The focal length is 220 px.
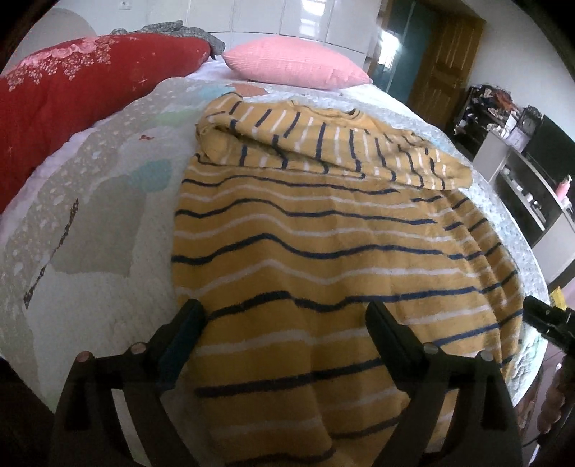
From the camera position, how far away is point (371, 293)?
12.6 cm

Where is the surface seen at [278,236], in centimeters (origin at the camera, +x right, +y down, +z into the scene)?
(-0.4, -0.2, 13.6)

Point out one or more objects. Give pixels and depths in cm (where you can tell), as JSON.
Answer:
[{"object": "sweater", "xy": [323, 251], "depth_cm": 14.7}, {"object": "red blanket", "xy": [72, 103]}, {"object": "pink pillow", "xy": [298, 65], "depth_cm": 44.1}, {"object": "quilt", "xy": [107, 222], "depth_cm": 13.8}]

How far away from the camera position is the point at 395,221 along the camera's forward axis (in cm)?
18.0

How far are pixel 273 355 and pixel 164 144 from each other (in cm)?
26.3

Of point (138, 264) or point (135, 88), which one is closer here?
point (138, 264)

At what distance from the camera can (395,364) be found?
7.1 centimetres

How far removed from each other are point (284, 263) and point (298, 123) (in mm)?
199

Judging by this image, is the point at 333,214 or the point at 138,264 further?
the point at 333,214

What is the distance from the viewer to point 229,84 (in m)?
0.39

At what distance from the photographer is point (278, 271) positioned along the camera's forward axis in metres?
0.11

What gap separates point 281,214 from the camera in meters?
0.16

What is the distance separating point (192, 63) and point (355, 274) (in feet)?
2.80

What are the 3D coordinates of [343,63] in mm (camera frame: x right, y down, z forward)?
(159, -483, 442)

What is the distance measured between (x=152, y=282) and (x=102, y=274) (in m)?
0.04

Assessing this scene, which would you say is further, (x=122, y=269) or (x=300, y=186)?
(x=300, y=186)

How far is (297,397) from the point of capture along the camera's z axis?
7.7 centimetres

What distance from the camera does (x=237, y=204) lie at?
0.15 meters
